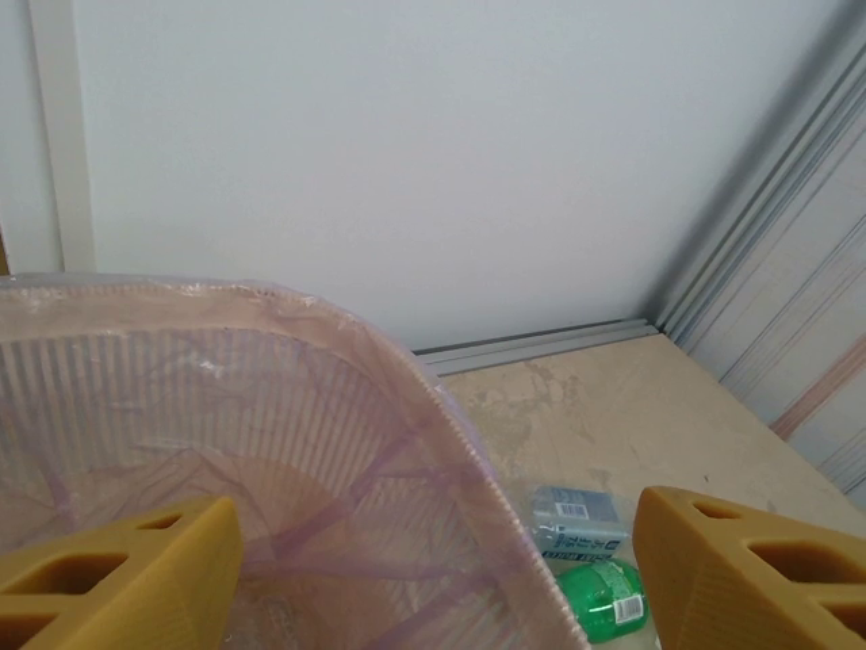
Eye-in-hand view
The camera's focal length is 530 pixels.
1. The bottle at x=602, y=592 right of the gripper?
yes
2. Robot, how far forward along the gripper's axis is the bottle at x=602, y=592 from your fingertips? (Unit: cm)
22.6 cm
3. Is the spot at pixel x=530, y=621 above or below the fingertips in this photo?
below
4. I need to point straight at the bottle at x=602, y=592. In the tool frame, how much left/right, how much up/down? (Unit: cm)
right: 14.4 cm, down: 32.3 cm
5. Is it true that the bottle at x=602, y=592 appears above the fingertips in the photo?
no
